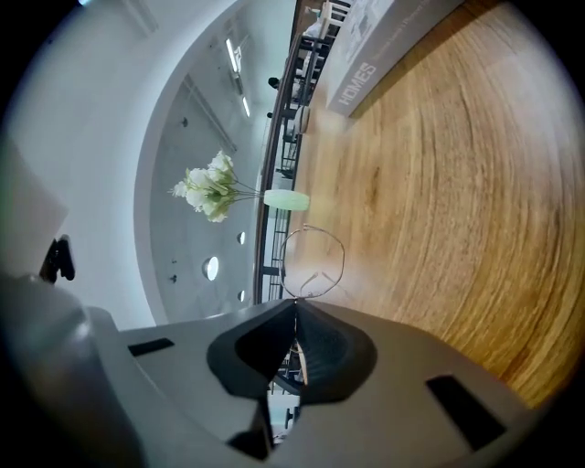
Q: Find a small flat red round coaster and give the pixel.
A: The camera can't see the small flat red round coaster from here.
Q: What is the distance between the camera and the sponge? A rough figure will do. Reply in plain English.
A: The camera can't see the sponge from here.
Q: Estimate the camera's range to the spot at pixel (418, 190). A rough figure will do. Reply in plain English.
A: Looks like 7 cm.
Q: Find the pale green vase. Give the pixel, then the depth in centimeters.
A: (285, 199), 37 cm
